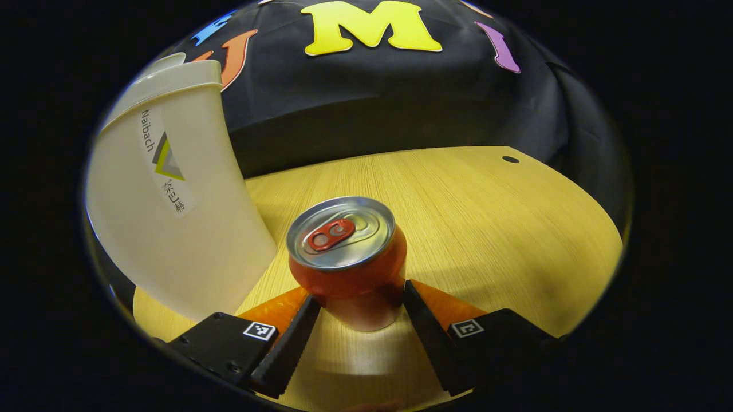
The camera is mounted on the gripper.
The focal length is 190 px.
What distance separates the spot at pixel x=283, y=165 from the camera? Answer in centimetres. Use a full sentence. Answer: The spot at pixel x=283, y=165 appears at a camera distance of 46.6 cm.
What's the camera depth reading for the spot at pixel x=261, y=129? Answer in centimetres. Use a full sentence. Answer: The depth of the spot at pixel x=261, y=129 is 37.2 cm.
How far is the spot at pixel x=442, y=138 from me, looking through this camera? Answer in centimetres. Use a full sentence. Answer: The spot at pixel x=442, y=138 is at a depth of 45.3 cm.
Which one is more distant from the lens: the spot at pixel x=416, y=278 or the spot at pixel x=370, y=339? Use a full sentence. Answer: Given the spot at pixel x=416, y=278 and the spot at pixel x=370, y=339, the farther one from the lens is the spot at pixel x=416, y=278.
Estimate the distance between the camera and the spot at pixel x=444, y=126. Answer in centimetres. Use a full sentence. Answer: The spot at pixel x=444, y=126 sits 42.4 cm from the camera.
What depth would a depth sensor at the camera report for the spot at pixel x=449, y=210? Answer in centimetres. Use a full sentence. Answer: In this image, the depth of the spot at pixel x=449, y=210 is roughly 24.2 cm.
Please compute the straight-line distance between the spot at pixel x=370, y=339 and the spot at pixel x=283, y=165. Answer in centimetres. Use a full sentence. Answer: A straight line from the spot at pixel x=370, y=339 to the spot at pixel x=283, y=165 would be 49.9 cm long.
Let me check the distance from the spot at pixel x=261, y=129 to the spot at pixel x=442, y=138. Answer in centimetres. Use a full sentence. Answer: The segment joining the spot at pixel x=261, y=129 and the spot at pixel x=442, y=138 has a length of 49.1 cm.
